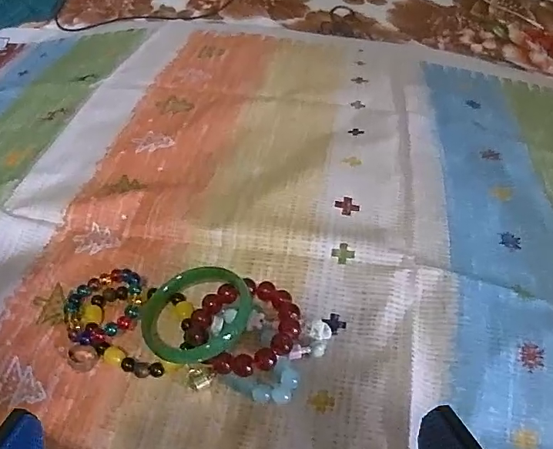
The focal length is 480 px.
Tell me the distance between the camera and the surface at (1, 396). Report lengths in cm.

24.9

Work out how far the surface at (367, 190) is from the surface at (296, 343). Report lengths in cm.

16.2

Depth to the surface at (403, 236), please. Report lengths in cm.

35.8

